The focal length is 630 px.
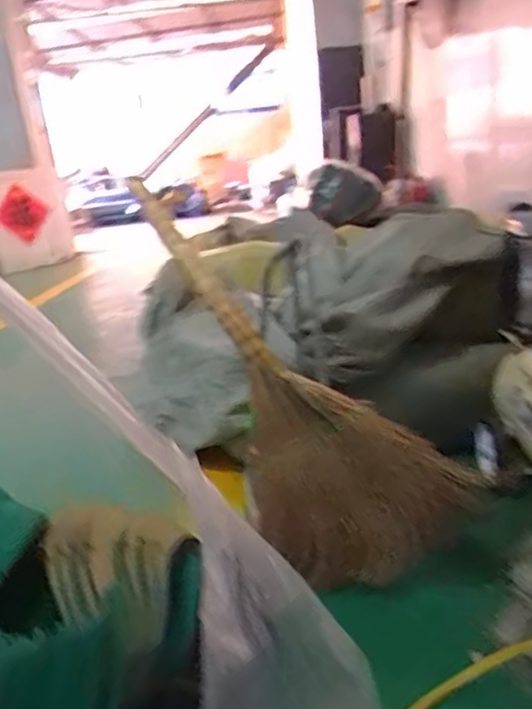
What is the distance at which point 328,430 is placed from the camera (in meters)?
1.05

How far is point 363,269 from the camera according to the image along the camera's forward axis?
4.529 ft

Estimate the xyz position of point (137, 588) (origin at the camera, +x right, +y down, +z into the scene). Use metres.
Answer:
(-0.104, 0.190, 0.504)

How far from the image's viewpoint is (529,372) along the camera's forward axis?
44.41 inches

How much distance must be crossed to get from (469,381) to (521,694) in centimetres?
71.9

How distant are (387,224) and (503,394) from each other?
46.2cm

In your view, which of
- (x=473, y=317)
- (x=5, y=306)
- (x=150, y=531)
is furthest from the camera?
(x=473, y=317)

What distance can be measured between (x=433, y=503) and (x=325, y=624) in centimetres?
54.8

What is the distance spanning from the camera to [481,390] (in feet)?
4.36

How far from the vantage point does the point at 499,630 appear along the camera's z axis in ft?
2.96

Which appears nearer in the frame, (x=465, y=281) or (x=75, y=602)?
(x=75, y=602)

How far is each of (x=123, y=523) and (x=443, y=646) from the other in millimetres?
618

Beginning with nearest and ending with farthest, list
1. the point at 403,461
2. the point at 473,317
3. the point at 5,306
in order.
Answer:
the point at 5,306
the point at 403,461
the point at 473,317

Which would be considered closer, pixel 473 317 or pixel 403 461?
pixel 403 461

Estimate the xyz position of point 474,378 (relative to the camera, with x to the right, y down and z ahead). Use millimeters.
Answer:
(457, 53, 1355)

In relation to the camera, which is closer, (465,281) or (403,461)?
(403,461)

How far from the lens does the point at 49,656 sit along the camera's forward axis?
35.3 cm

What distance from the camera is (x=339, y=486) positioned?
1.01 m

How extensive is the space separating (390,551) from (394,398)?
0.68 meters

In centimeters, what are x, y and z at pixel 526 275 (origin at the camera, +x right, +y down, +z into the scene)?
(46.5, -14.0, 110.8)

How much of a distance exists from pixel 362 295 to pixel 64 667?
109.8 centimetres

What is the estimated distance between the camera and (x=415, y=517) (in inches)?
38.60

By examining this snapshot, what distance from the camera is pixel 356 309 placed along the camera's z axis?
1.38 m
